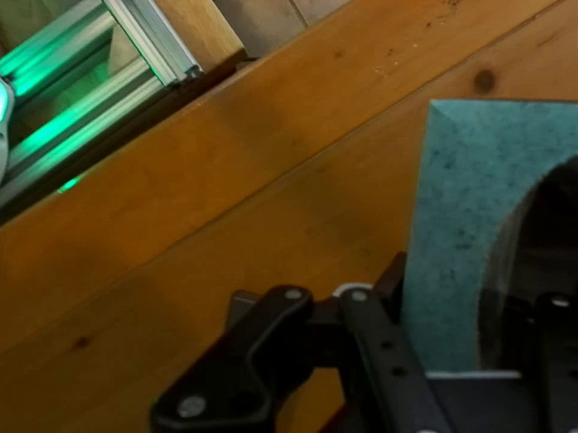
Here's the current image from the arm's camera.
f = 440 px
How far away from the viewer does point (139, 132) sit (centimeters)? ~49.5 centimeters
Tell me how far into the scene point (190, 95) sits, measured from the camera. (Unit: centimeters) ~49.7 centimeters
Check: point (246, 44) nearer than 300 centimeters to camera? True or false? true
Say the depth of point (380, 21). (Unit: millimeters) ~336 millimeters
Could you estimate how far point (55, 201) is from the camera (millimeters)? ~365 millimeters
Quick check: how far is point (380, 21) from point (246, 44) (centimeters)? ~97.7 centimeters
